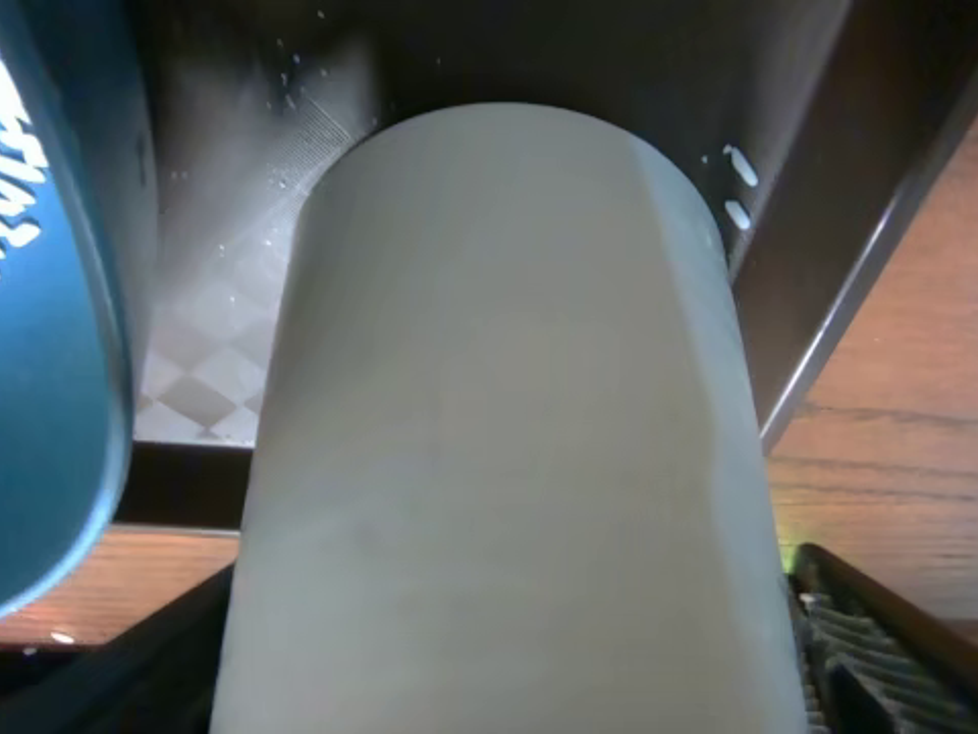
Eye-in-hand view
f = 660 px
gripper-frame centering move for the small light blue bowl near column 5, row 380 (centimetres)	left: 8.3 / up: 2.5
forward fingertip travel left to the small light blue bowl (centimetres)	2.2
